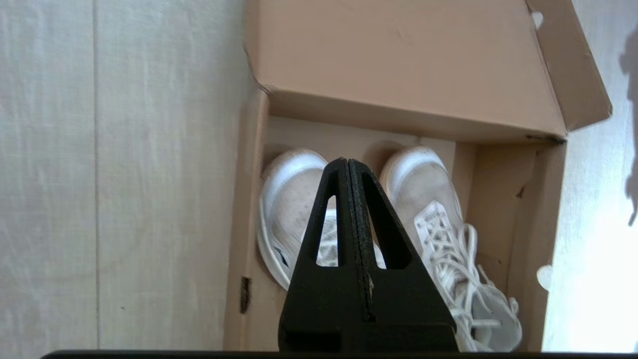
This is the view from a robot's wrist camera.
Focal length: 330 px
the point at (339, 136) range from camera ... 12 inches.
